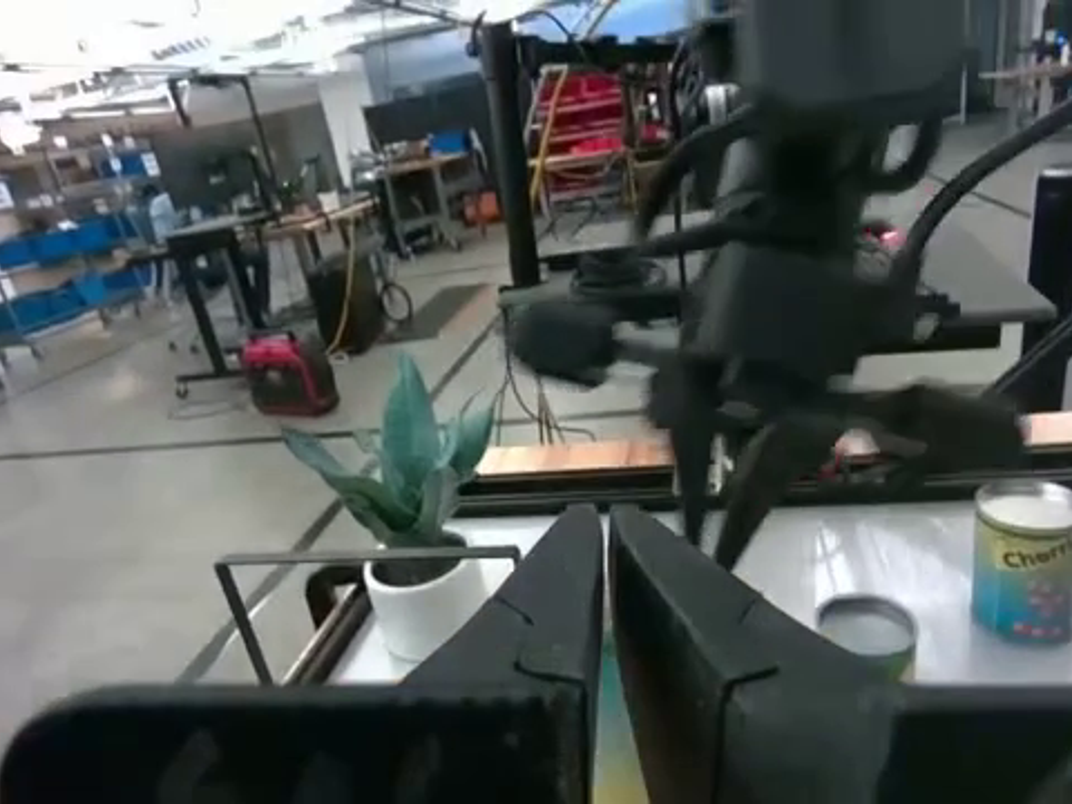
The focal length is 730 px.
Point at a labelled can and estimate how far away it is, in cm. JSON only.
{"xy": [1030, 528], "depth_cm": 48.4}
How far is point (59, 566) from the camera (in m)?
2.809
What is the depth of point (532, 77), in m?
1.122
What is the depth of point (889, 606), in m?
0.498
